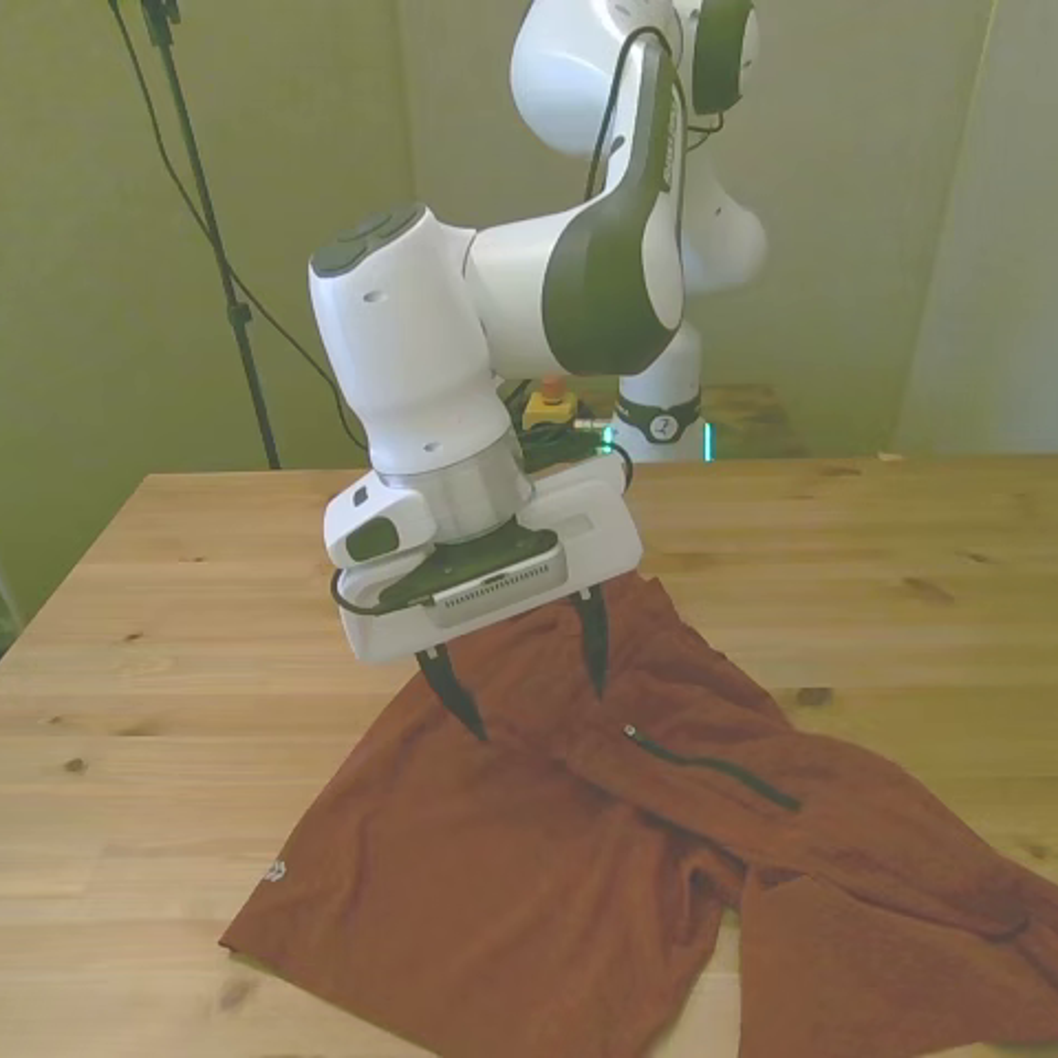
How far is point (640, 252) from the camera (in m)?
0.47
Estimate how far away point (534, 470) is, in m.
0.54
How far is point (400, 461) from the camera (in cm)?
48.6
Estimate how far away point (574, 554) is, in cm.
55.4
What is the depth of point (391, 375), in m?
0.46
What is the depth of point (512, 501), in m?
0.51
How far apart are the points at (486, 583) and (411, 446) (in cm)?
11.3
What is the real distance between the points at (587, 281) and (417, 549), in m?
0.18
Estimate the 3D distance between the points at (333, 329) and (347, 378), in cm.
2.8
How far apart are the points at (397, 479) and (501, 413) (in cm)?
7.2
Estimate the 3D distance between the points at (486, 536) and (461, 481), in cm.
4.7
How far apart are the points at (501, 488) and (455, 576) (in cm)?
7.4
